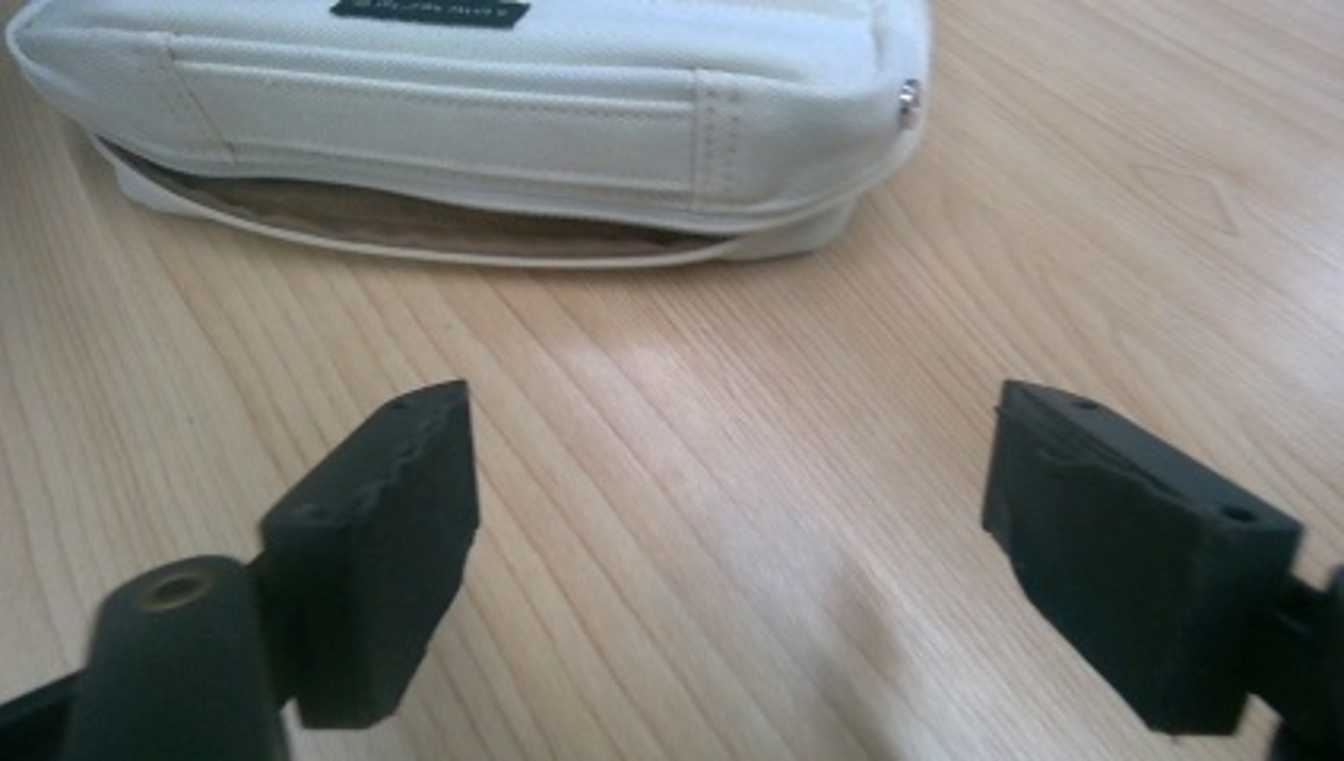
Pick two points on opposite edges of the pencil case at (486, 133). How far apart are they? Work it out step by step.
Actual size ≈ 19.8 cm
Edges: (90, 133), (917, 133)
Size in pixels = 917 - 90 = 827 px
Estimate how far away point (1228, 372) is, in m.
0.16
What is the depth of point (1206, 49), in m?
0.21
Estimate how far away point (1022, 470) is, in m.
0.09
